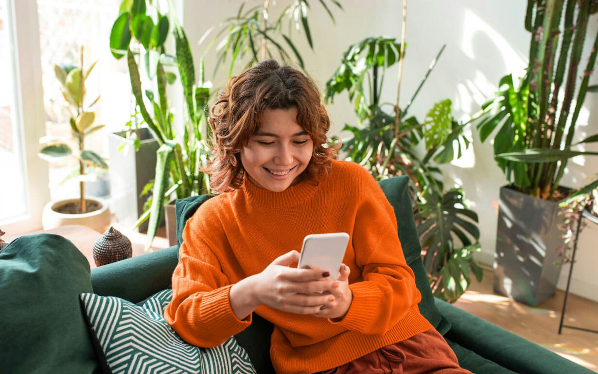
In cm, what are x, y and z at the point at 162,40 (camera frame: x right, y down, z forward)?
(-58, -62, 220)

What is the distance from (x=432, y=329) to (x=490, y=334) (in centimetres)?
23

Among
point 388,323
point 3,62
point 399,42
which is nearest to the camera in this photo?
point 388,323

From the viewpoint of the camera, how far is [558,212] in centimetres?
229

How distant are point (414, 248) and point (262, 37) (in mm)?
1718

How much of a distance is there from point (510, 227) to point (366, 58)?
1.04 m

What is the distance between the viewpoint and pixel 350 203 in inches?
46.1

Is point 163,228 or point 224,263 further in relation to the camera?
point 163,228

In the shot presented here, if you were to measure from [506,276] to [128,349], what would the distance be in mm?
2070

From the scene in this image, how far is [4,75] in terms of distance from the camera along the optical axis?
8.12ft

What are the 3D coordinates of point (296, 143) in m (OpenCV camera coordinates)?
(-0.01, -0.09, 1.09)

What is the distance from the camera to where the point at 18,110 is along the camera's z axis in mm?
2525

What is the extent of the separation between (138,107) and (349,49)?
3.69 ft

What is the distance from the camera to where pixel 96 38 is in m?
2.84

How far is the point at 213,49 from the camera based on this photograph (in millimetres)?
3035

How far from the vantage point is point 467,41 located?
2682 millimetres

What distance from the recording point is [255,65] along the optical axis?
3.73 ft

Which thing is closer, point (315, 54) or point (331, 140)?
point (331, 140)

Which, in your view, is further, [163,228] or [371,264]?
[163,228]

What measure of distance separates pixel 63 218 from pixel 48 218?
10cm

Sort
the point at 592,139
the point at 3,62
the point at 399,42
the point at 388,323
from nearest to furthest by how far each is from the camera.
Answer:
the point at 388,323
the point at 592,139
the point at 3,62
the point at 399,42

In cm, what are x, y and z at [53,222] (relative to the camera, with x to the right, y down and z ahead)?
(-115, 16, 241)

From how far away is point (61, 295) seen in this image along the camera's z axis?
875mm
